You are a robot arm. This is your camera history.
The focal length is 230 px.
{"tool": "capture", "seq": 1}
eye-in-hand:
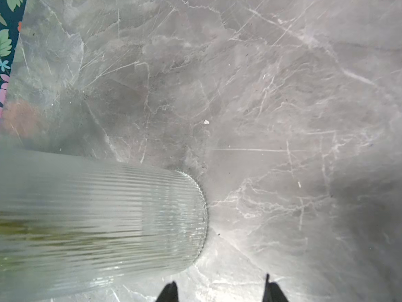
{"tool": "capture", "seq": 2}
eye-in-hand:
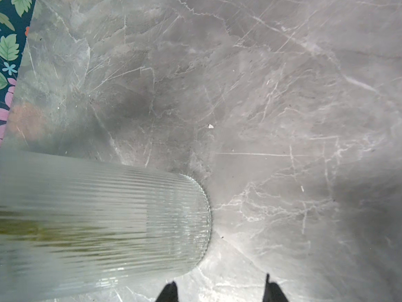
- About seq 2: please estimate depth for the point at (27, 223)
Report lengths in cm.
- about 11.7 centimeters
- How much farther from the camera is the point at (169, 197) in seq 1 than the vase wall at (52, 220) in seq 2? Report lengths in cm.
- 5.3 centimeters
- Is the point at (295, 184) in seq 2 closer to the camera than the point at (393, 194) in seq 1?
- no
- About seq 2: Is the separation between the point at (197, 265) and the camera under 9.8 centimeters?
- no
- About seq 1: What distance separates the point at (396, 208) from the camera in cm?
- about 12.0 centimeters
